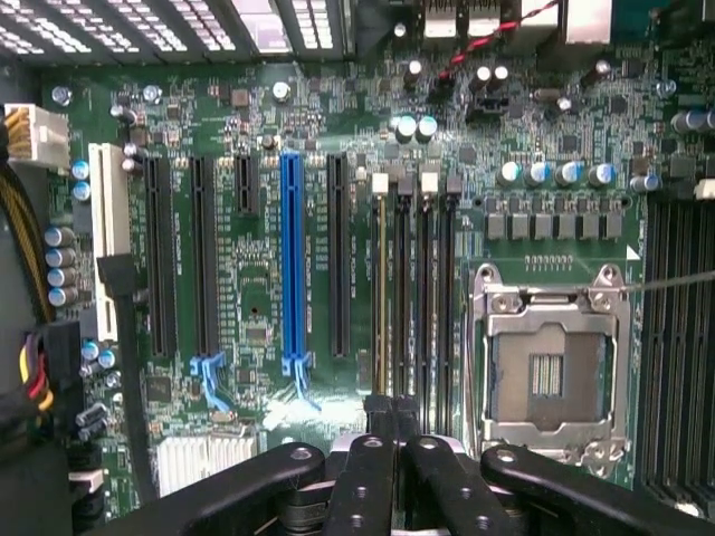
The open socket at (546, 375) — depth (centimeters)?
20.2
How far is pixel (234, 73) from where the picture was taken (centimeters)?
19.7
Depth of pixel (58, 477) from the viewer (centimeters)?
18.4
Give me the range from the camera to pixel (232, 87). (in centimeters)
19.8
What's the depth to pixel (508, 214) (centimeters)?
19.8
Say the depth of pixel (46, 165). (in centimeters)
19.1
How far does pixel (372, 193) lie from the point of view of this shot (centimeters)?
18.3
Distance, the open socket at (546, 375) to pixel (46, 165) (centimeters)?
24.3
